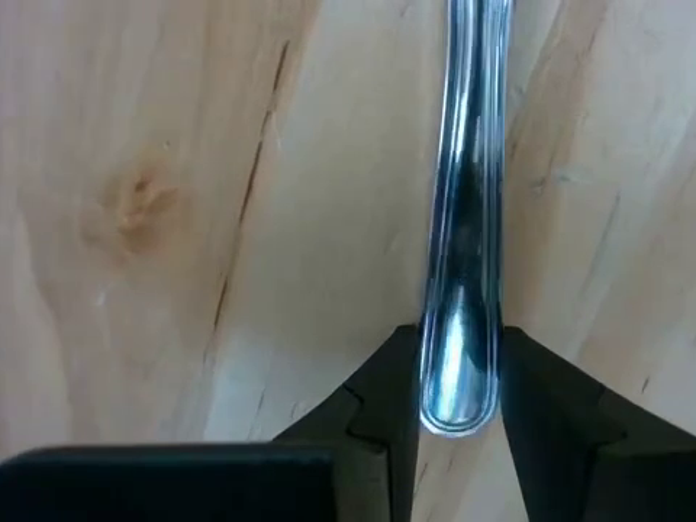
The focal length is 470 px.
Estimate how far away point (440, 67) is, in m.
0.079
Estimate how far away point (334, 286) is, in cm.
9.0
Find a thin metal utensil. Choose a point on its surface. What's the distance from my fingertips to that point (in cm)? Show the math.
Where the fingertips would meet: at (459, 347), depth ≈ 11.0 cm
Thin metal utensil: at (461, 324), depth ≈ 10.1 cm
Ahead = object depth − fingertip depth = 10.1 − 11.0 = -0.9 cm
Right of the fingertips ≈ 0.0 cm
Down from the fingertips ≈ -0.7 cm
Total distance = √(ahead² + right² + down²) = √((-0.9)² + 0.0² + (-0.7)²) = 1.1 cm
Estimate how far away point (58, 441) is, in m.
0.089
